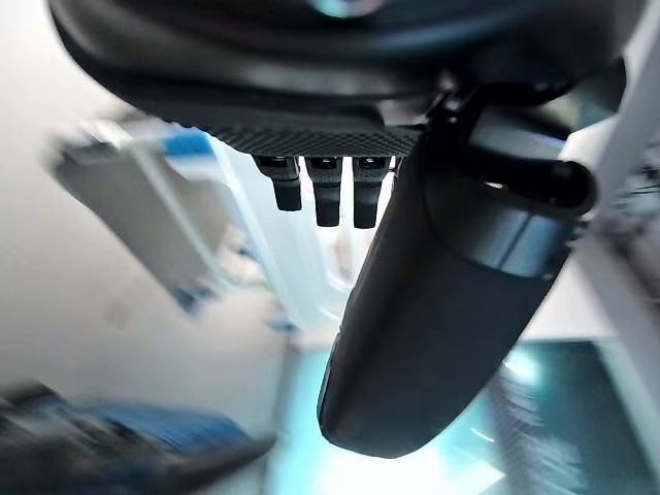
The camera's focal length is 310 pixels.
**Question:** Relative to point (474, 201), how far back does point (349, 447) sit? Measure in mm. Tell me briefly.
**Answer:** Something like 38 mm.

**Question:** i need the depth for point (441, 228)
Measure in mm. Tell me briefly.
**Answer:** Somewhere near 54 mm.

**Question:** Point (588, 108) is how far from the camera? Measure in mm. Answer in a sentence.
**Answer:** The depth is 51 mm.

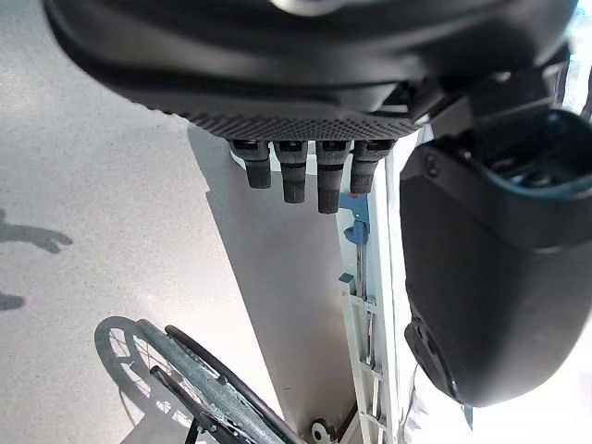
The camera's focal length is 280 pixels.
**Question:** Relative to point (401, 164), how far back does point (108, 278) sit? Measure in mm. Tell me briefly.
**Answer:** Something like 196 mm.

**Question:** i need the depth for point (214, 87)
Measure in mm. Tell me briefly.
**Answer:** Somewhere near 54 mm.

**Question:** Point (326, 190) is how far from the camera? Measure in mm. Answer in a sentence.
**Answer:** The depth is 162 mm.

